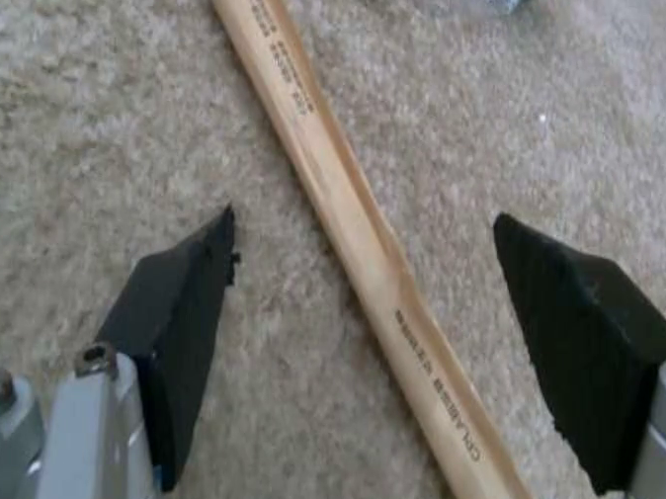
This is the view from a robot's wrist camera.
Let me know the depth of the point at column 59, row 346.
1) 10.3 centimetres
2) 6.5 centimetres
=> 1
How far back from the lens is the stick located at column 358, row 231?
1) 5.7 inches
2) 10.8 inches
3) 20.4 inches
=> 1
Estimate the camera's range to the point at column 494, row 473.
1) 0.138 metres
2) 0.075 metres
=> 1
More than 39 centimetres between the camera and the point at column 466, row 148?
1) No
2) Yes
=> 1
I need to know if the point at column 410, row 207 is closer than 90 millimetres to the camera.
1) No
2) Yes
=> 1
